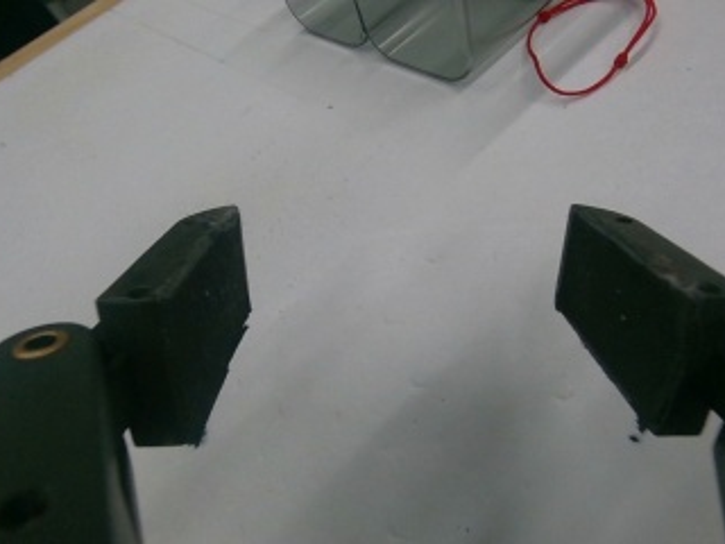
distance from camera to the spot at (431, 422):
12cm
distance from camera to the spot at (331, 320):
15cm
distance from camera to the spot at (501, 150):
17cm
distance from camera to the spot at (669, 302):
7cm
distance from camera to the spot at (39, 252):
21cm
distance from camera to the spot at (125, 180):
22cm
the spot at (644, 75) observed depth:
17cm
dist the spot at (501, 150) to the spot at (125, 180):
16cm
